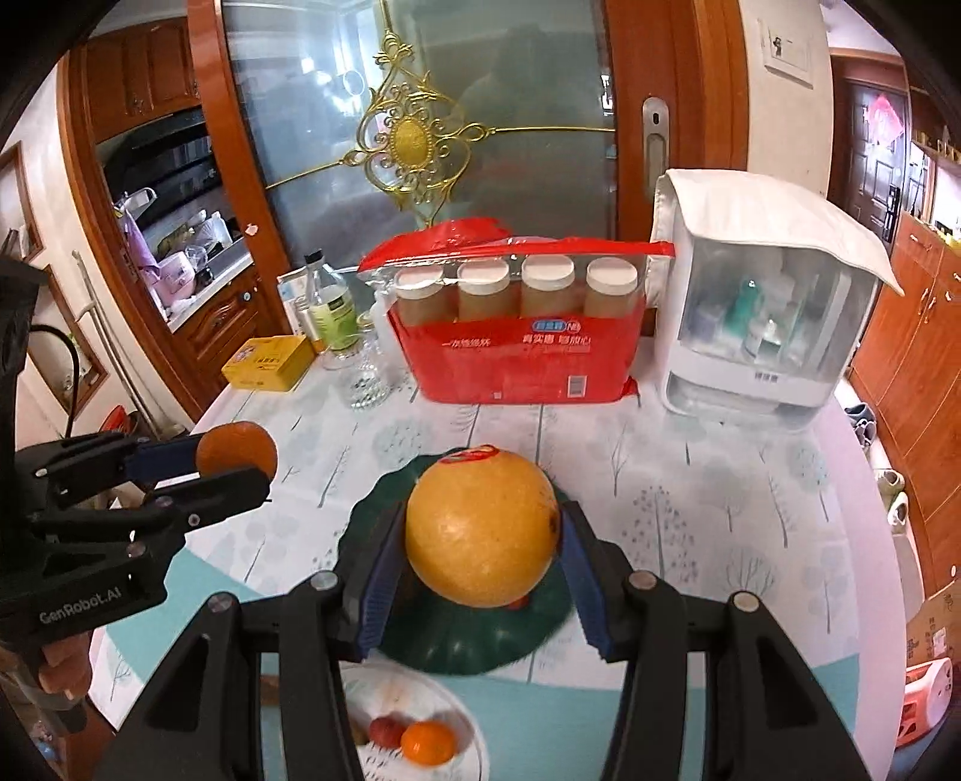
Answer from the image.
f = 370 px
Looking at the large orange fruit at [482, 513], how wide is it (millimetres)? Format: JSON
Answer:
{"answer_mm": 46}
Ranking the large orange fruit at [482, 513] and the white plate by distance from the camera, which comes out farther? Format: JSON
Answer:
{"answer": "white plate"}
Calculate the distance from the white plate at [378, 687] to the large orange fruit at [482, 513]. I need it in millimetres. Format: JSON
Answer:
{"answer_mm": 292}
